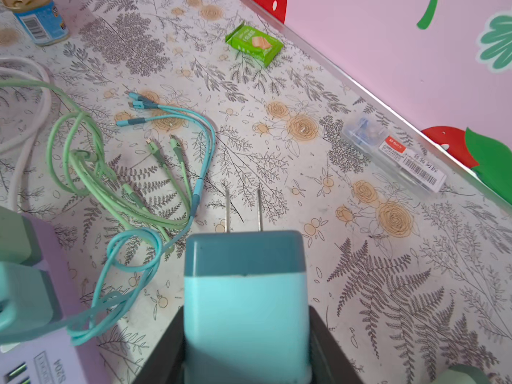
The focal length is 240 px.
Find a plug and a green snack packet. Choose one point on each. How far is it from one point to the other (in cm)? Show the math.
Plug: pixel (16, 285), depth ≈ 15.5 cm
Green snack packet: pixel (246, 39), depth ≈ 36.6 cm
Offset in the image plane ≈ 30.0 cm
Depth offset = 36.6 − 15.5 = 21.1 cm
Straight-line distance = √(offset in the image plane² + depth offset²) = √(30.0² + 21.1²) = 36.7 cm
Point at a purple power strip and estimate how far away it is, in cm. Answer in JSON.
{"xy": [45, 373], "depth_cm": 16.8}
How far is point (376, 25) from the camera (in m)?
0.330
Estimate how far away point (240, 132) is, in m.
0.310
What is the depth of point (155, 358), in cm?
6.8
